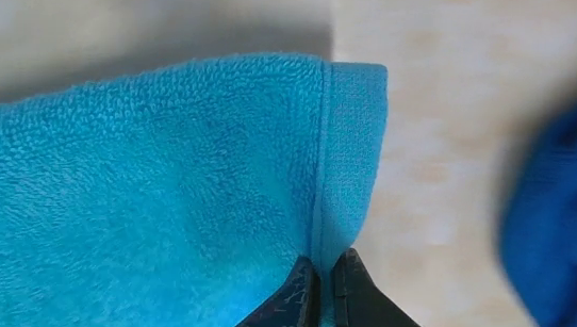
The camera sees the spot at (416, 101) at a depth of 15.3 cm.
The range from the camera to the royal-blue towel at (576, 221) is 16.6 cm.
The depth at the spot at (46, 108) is 13.3 cm.
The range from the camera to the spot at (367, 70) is 14.3 cm.
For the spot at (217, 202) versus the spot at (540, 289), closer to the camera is the spot at (217, 202).
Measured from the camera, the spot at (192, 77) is 13.3 cm away.
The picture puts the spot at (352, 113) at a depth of 14.4 cm.
